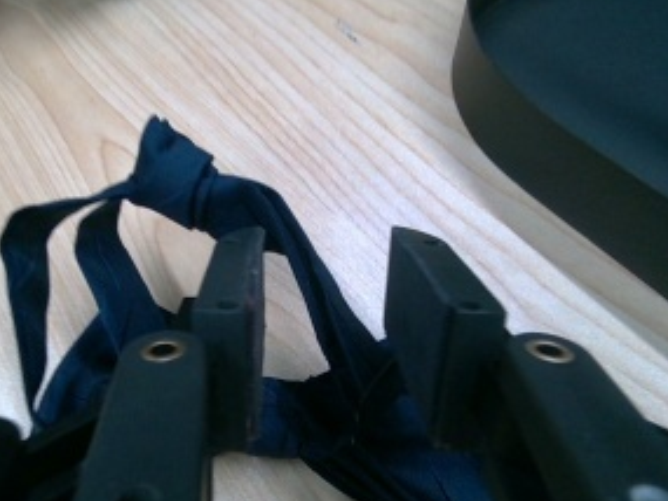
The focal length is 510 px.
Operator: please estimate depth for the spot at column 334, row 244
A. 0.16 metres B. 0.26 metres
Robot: A. 0.16 metres
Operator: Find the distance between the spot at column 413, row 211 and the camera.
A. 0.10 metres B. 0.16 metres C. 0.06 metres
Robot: B. 0.16 metres
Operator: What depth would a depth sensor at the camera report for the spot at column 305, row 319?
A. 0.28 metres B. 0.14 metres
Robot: B. 0.14 metres
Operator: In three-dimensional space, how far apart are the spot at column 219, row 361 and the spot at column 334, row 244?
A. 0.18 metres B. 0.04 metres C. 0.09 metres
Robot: C. 0.09 metres
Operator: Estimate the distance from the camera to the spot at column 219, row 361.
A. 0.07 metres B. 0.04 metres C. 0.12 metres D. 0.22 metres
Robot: A. 0.07 metres
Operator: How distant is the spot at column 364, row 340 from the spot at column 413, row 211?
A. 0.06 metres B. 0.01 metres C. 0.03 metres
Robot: A. 0.06 metres
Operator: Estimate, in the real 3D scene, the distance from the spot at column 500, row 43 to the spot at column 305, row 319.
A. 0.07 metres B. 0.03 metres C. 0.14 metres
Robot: C. 0.14 metres
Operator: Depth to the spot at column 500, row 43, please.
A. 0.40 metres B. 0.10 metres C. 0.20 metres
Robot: C. 0.20 metres
